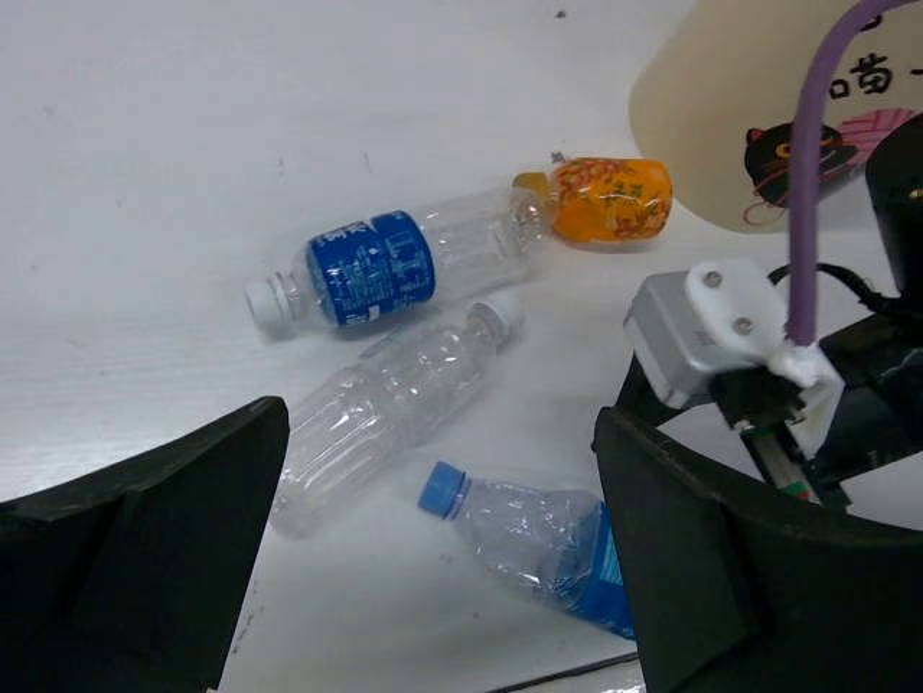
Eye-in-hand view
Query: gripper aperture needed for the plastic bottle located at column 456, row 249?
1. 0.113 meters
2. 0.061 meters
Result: 2.
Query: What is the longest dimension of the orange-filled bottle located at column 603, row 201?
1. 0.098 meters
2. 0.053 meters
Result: 1.
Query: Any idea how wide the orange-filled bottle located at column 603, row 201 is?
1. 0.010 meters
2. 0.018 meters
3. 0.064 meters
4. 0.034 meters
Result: 3.
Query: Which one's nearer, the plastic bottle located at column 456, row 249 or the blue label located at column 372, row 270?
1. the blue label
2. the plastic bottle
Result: 1.
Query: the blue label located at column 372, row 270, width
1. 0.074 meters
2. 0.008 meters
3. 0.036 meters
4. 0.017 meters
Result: 1.
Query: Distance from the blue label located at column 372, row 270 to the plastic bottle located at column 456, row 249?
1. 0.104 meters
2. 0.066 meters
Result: 1.
